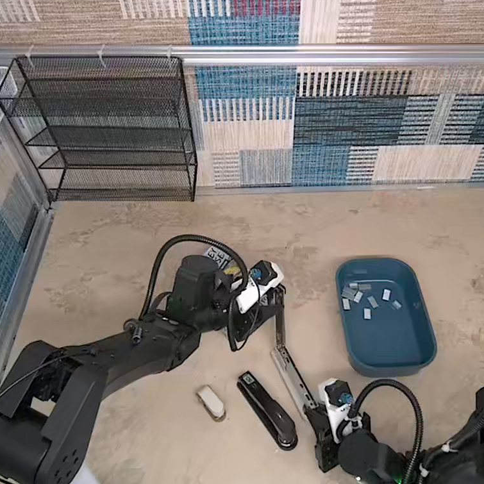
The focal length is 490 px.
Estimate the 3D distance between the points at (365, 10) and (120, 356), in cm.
76.2
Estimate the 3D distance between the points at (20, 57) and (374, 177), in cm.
84.4
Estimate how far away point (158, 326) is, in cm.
67.2
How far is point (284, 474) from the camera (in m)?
0.821
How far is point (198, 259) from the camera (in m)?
0.752
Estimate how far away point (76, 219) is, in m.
1.195
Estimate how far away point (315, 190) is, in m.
1.276
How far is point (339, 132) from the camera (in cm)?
115.2
